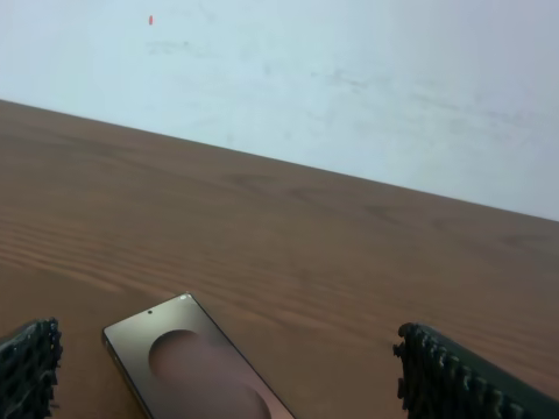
(1) How should the jaws travel relative to themselves to get to the phone (inches)?
Solution: I'd say 1.2 inches to the left, 5.7 inches down and 4.3 inches forward.
